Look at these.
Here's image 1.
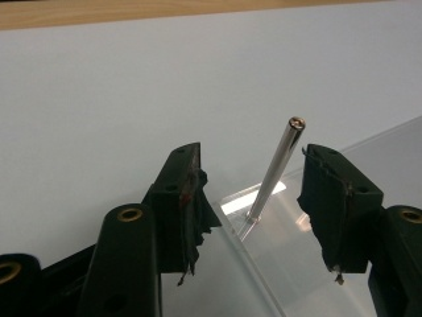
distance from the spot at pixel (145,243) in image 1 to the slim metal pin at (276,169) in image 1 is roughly 5 cm
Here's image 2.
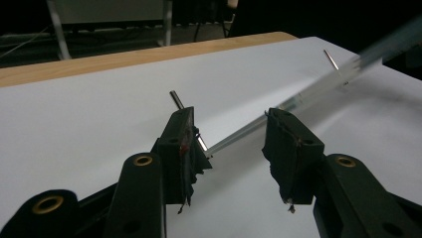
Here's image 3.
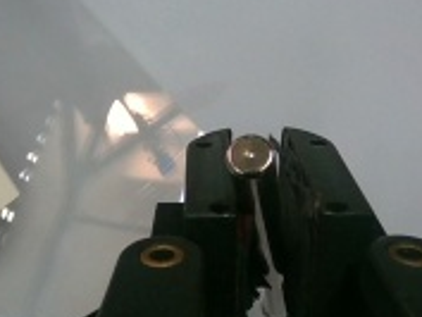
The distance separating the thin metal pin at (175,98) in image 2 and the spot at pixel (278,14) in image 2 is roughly 109 cm.
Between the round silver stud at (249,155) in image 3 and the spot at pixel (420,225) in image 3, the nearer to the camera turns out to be the round silver stud at (249,155) in image 3.
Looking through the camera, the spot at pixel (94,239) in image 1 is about 13 cm away.
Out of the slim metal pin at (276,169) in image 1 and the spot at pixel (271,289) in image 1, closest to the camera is the slim metal pin at (276,169) in image 1.
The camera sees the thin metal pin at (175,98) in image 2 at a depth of 27 cm.
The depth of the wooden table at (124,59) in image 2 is 37 cm.
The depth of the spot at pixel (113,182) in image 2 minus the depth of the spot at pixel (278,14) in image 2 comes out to -96 cm.
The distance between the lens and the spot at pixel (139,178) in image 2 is 6 cm.
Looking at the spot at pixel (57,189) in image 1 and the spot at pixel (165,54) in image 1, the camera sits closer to the spot at pixel (57,189) in image 1.
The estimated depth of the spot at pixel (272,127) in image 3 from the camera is 18 cm.
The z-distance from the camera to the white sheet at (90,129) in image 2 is 21 cm.
